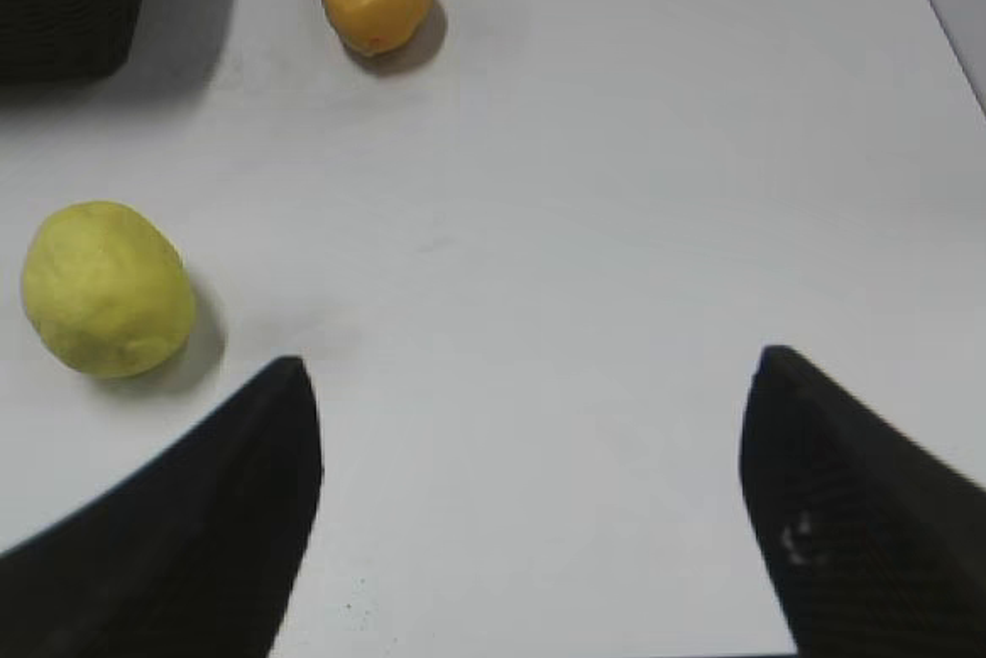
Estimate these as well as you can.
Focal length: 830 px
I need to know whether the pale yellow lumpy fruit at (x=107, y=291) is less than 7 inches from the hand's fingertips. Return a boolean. false
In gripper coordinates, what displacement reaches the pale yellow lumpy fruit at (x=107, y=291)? left by 6.3 inches / down by 2.9 inches / forward by 7.4 inches
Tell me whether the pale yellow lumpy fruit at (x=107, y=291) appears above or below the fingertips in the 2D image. above
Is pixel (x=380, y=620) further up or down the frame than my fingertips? down
